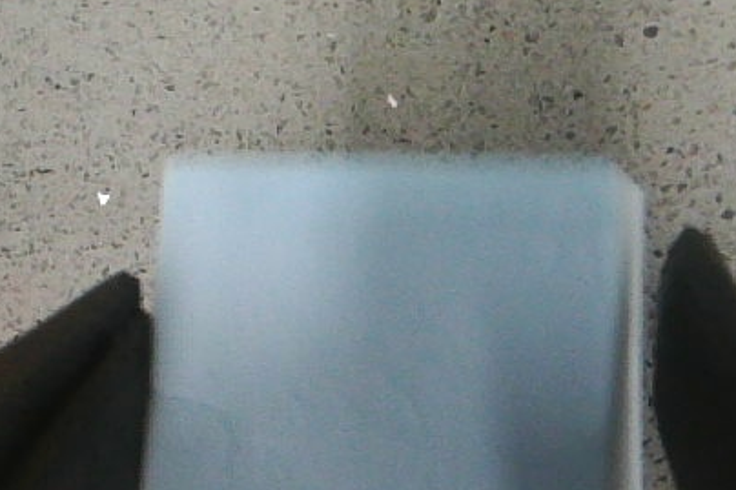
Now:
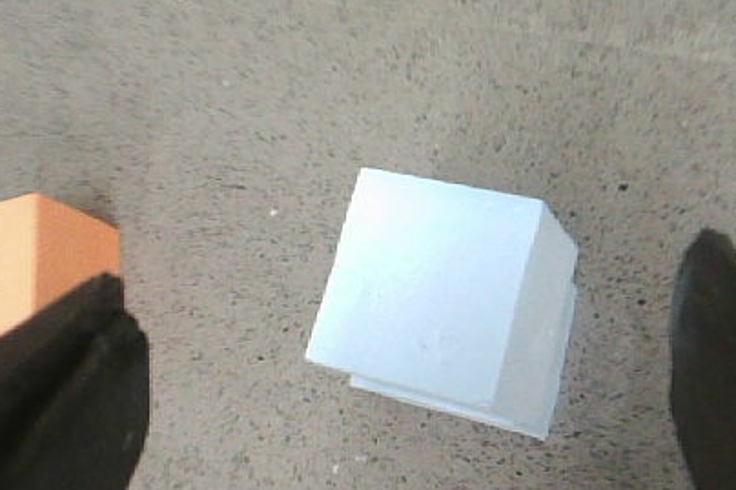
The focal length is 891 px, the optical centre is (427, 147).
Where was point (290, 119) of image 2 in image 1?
[93, 45]
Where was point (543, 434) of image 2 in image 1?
hidden
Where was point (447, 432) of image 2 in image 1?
out of view
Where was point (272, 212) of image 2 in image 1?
[103, 199]
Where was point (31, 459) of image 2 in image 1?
on the gripper
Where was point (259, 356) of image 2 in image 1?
hidden
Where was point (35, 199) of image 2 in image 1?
out of view
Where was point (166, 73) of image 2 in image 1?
out of view
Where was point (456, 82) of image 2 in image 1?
out of view
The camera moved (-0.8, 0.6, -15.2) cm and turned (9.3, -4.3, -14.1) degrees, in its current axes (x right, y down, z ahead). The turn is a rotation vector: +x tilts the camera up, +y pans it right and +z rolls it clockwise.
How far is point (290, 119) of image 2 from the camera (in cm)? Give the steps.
Match in image 1: (93, 45)
Lens distortion: small
With the camera's turn undone = (93, 45) rotated by (-9.3, 4.3, 14.1) degrees = (186, 122)
Parallax in x = 186 − 290 = -104 px
Pixels from centre = 186 − 427 = -241 px
Depth = (focal length × move right − pixels from centre × move ahead) ÷ parallax = (891 × (-0.8) − (-241) × (-15.2)) ÷ (-104) = (-712.8 − 3663.2) ÷ (-104) = -4376 ÷ (-104) = 42.1 cm
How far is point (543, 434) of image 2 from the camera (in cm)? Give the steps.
Match in image 1: hidden, so can't triangulate
Depth by eye ≈ 33.0 cm
